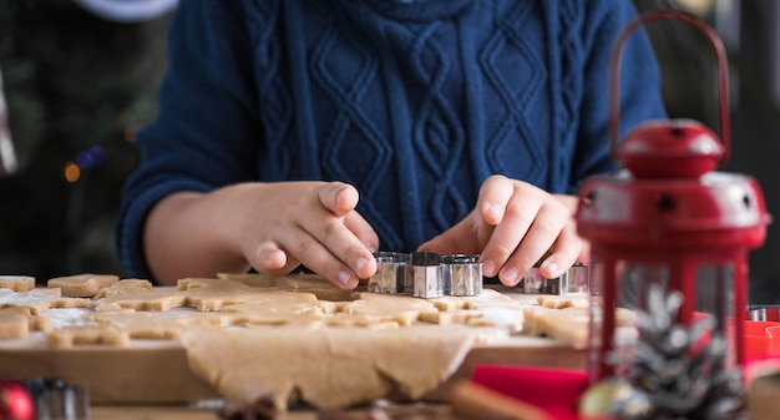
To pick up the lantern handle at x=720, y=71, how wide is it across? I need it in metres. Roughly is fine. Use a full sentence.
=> To fit around the lantern handle at x=720, y=71, the fingers should spread 0.06 m.
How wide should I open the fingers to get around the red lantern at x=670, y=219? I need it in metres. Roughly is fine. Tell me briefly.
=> Edge to edge, the red lantern at x=670, y=219 spans 0.09 m.
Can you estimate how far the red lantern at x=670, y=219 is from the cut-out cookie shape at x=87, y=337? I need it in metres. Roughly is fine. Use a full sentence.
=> The estimated distance from the red lantern at x=670, y=219 to the cut-out cookie shape at x=87, y=337 is 0.33 m.
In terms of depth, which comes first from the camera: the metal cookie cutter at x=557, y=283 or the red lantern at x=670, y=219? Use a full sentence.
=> Between the metal cookie cutter at x=557, y=283 and the red lantern at x=670, y=219, the one closer to the camera is the red lantern.
